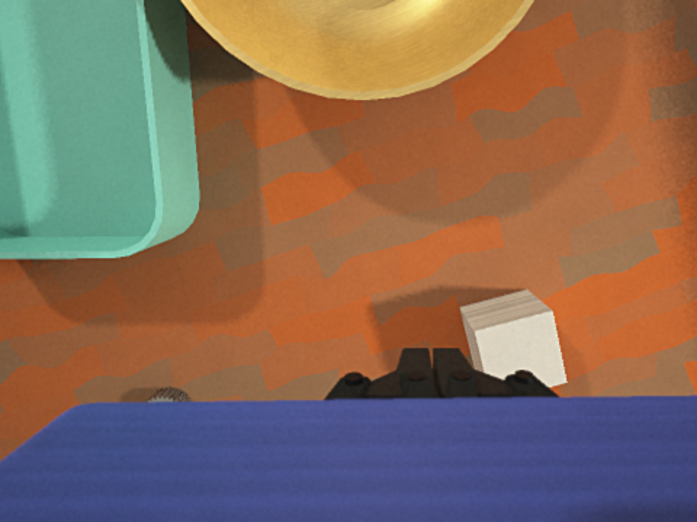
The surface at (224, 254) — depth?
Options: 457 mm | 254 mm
254 mm
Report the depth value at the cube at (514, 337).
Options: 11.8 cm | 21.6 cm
21.6 cm
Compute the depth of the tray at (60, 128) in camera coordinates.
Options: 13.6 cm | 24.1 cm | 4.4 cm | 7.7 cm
24.1 cm
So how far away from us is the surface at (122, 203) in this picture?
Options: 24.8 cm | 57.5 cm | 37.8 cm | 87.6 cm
24.8 cm
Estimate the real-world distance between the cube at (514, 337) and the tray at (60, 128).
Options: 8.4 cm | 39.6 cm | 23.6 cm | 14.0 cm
23.6 cm
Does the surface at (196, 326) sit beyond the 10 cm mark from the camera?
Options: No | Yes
Yes
